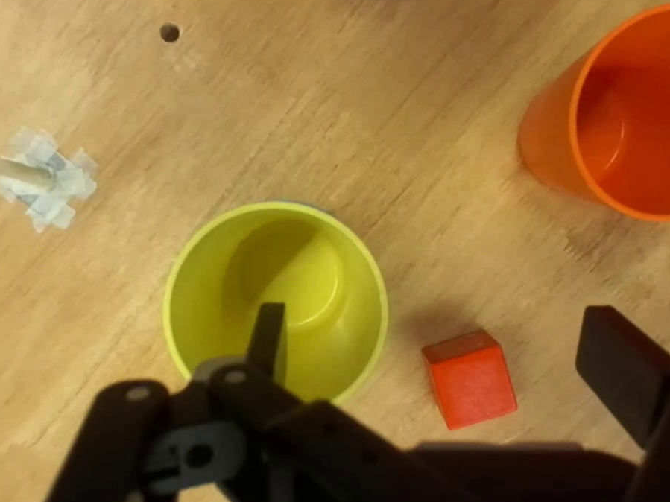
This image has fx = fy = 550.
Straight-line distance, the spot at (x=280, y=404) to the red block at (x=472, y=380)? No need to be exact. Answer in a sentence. The actual distance between the spot at (x=280, y=404) and the red block at (x=472, y=380) is close to 18 centimetres.
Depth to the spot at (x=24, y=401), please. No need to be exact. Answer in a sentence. As far as I can tell, the spot at (x=24, y=401) is 30 centimetres from the camera.
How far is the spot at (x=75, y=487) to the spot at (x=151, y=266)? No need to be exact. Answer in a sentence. The distance separating the spot at (x=75, y=487) and the spot at (x=151, y=266) is roughly 22 centimetres.
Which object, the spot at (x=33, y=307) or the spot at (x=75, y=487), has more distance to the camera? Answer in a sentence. Of the pair the spot at (x=33, y=307) and the spot at (x=75, y=487), the one farther out is the spot at (x=33, y=307).
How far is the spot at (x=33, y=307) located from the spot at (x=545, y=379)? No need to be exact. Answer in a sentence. The Euclidean distance from the spot at (x=33, y=307) to the spot at (x=545, y=379) measures 28 centimetres.
